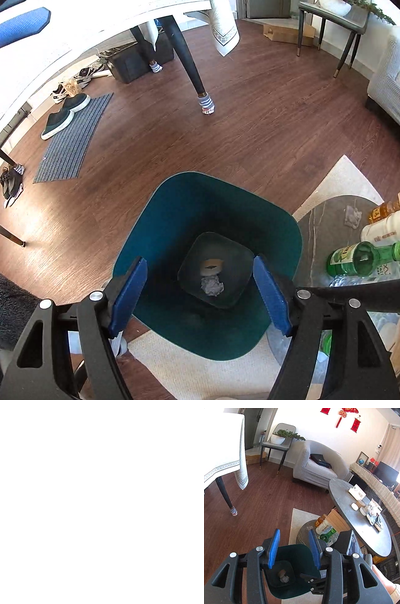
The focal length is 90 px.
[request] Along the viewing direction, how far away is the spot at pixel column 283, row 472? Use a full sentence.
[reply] Judging by eye, the spot at pixel column 283, row 472 is 1450 millimeters from the camera.
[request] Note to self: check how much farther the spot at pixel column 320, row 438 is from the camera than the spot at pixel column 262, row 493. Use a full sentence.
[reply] Subtracting the depth of the spot at pixel column 262, row 493 from that of the spot at pixel column 320, row 438 gives 387 millimeters.
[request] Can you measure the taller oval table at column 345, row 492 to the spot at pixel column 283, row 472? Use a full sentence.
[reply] The distance from the taller oval table at column 345, row 492 to the spot at pixel column 283, row 472 is 1276 millimeters.
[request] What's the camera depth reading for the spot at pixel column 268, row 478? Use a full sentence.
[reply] In camera coordinates, the spot at pixel column 268, row 478 has a depth of 1163 millimeters.
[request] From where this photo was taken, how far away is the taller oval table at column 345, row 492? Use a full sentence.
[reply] The z-distance from the camera to the taller oval table at column 345, row 492 is 382 millimeters.
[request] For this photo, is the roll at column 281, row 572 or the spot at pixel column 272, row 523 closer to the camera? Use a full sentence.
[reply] Comparing the roll at column 281, row 572 and the spot at pixel column 272, row 523, the smaller distance from the camera belongs to the roll at column 281, row 572.
